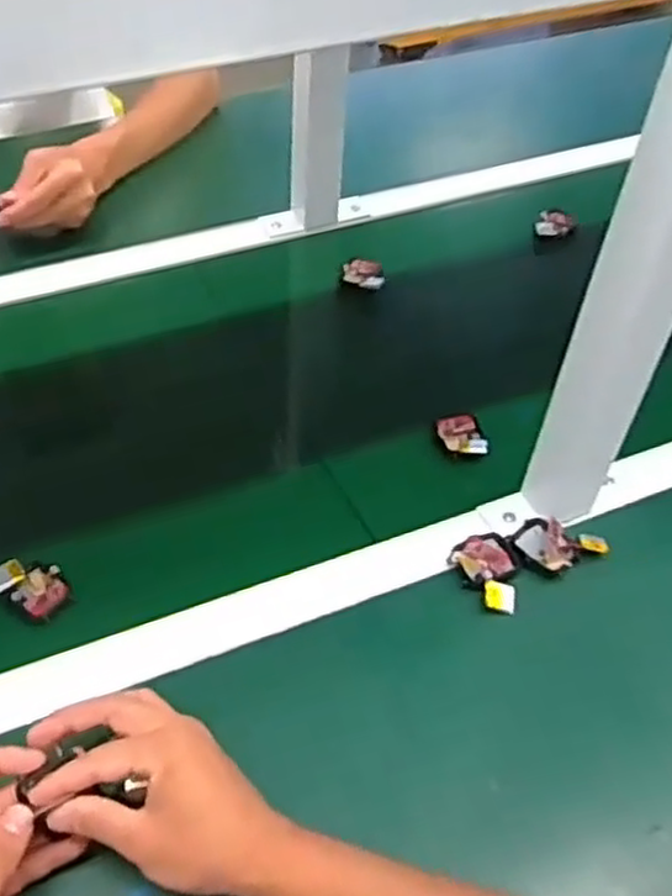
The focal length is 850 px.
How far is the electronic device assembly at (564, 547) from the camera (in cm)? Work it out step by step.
Edge pixels: (524, 522), (607, 554)
True span ≈ 6.5 cm
Span in the image = √((607 − 524)² + (554 − 522)²) = 89 px
Depth = focal length × true span / span in the image = 850 × 6.5 / 89 = 62.1 cm
